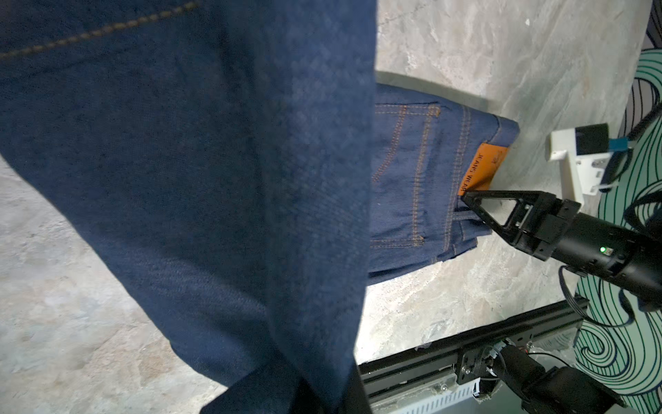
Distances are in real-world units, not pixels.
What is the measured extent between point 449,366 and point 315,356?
457mm

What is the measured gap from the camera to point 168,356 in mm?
245

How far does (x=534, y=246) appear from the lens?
0.26m

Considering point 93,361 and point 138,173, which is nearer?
point 138,173

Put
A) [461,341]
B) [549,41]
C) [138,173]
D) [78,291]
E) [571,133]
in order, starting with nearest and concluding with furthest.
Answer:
[138,173]
[78,291]
[571,133]
[549,41]
[461,341]

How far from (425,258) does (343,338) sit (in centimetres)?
25.7

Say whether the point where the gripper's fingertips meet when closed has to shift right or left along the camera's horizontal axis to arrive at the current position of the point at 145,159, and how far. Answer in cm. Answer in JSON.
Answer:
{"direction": "left", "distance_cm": 10.5}

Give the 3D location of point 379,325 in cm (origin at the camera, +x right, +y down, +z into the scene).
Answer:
(7.7, 15.8, 34.1)

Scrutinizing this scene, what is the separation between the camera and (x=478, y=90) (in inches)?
12.08

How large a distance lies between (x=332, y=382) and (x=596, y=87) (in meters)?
0.61

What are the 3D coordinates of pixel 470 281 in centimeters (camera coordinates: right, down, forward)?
(24.3, 11.2, 39.2)

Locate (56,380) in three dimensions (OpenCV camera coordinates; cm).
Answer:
(-25.2, 14.7, 21.4)

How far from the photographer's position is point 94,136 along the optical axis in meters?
0.13

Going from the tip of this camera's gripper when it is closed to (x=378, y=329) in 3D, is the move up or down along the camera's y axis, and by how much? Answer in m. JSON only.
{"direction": "down", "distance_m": 0.114}

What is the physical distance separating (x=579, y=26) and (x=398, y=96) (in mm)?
355

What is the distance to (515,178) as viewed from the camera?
371mm

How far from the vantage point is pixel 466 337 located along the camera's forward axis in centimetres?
42.1

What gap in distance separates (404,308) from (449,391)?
214 mm

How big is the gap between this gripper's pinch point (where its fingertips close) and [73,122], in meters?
0.17

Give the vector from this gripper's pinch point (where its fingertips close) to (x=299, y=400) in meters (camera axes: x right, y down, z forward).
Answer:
(-0.008, -0.003, -0.033)

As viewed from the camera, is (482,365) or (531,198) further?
(482,365)

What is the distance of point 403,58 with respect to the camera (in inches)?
10.32

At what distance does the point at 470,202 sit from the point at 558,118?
0.23 metres

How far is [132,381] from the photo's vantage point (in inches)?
9.34

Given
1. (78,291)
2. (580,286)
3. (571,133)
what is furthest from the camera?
(580,286)

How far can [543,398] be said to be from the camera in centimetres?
34.7
